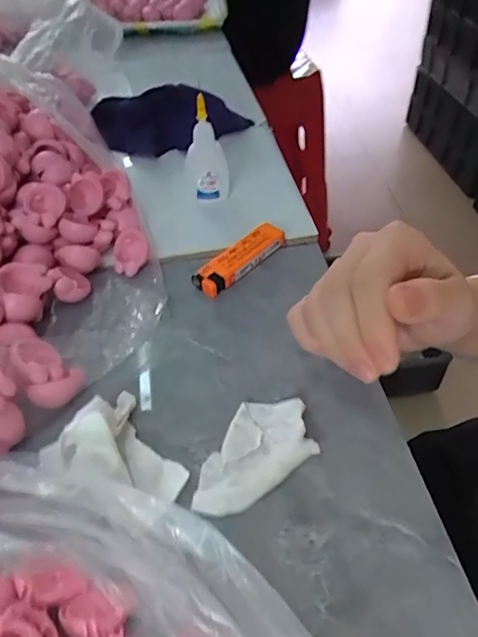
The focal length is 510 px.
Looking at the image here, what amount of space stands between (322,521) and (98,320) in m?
0.196

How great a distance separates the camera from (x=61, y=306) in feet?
1.177

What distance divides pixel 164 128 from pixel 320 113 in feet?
3.406

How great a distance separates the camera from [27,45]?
0.576m

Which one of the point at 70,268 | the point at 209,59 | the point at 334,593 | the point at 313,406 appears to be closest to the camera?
the point at 334,593

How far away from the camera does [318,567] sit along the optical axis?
0.790ft

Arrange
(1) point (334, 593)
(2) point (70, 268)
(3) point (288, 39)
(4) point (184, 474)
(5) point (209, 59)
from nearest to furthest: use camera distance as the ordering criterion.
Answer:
(1) point (334, 593) → (4) point (184, 474) → (2) point (70, 268) → (5) point (209, 59) → (3) point (288, 39)

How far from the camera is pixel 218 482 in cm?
26.6

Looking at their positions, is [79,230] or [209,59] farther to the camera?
[209,59]

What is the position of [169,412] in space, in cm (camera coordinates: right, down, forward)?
(-4.1, 5.6, 30.3)

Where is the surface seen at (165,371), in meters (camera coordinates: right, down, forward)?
(-0.047, 0.034, 0.324)

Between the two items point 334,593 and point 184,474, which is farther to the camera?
point 184,474

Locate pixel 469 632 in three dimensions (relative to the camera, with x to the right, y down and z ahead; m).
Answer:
(0.101, 0.137, 0.222)

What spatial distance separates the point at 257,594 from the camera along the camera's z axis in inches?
8.12

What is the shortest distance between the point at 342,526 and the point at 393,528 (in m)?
0.025

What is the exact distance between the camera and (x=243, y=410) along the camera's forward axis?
0.963 feet

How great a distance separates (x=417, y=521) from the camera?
9.98 inches

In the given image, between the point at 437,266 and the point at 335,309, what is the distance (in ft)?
0.196

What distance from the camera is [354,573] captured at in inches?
9.41

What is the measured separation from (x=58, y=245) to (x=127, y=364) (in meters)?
0.121

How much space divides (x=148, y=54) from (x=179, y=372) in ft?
1.796

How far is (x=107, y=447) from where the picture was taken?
0.850 feet

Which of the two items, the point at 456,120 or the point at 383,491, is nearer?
the point at 383,491
